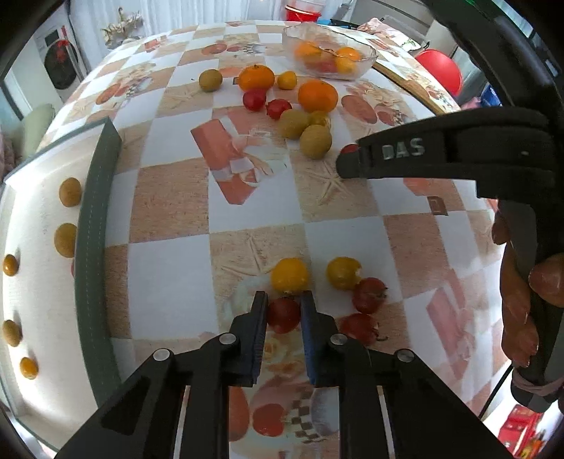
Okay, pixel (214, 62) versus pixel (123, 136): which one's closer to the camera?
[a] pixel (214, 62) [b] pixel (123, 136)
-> b
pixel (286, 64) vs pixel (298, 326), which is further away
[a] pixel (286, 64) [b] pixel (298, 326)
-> a
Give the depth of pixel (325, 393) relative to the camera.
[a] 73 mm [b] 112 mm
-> b
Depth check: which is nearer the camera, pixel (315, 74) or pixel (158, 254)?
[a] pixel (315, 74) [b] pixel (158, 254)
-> b
